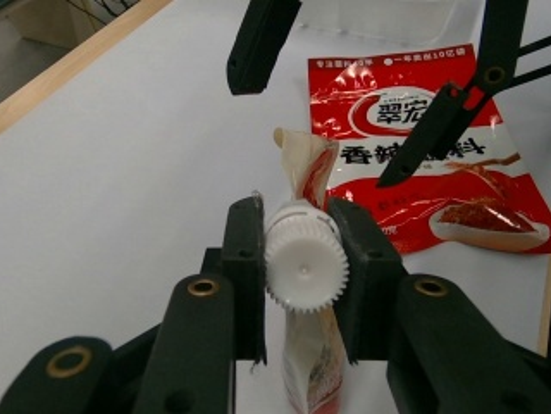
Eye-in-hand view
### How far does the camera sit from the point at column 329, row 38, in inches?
17.3 in

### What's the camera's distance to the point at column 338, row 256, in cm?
8.5 cm

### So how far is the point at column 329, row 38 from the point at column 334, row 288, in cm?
41.5 cm

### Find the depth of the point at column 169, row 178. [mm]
324 mm

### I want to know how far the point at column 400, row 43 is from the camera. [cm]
41.9 cm

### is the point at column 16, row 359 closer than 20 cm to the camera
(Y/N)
N

